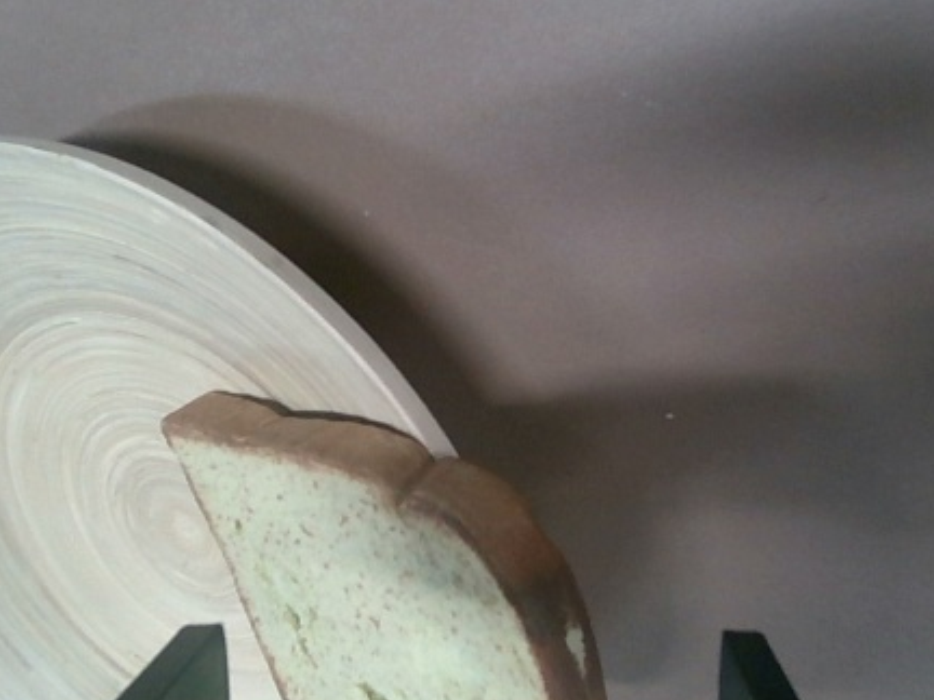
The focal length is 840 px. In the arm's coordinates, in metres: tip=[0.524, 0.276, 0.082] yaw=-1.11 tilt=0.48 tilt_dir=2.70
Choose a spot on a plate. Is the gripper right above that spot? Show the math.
Plate: pixel (44, 299)
Going straight down, the gripper lands at: (546, 548)
Offset right in the picture ≈ -0.187 m
Offset up in the picture ≈ 0.027 m
Picture right, in the arm's axes = (cos(yaw), sin(yaw)) = (cos(-1.11), sin(-1.11)) = (0.445, -0.896)
Picture up, in the arm's axes = (-sin(yaw), cos(yaw)) = (0.896, 0.445)
Move = offset right × picture right + offset up × picture up = -0.187 × (0.445, -0.896) + 0.027 × (0.896, 0.445) = (-0.059, 0.180) m
Target = tip + move = (0.524, 0.276) + (-0.059, 0.180) = (0.465, 0.456) m
Length of the move = √((-0.059)² + 0.180²) = 0.189 m
Lined up (within 0.02 m)? 0.189 ≥ 0.02, so no
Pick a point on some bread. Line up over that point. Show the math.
Bread: pixel (414, 608)
Going straight down, the gripper lands at: (546, 548)
Offset right in the picture ≈ -0.037 m
Offset up in the picture ≈ -0.029 m
Picture right, in the arm's axes = (cos(yaw), sin(yaw)) = (cos(-1.11), sin(-1.11)) = (0.445, -0.896)
Picture up, in the arm's axes = (-sin(yaw), cos(yaw)) = (0.896, 0.445)
Move = offset right × picture right + offset up × picture up = -0.037 × (0.445, -0.896) + (-0.029) × (0.896, 0.445) = (-0.042, 0.020) m
Target = tip + move = (0.524, 0.276) + (-0.042, 0.020) = (0.482, 0.296) m
Length of the move = √((-0.042)² + 0.020²) = 0.047 m
Already lined up (within 0.02 m)? 0.047 ≥ 0.02, so no
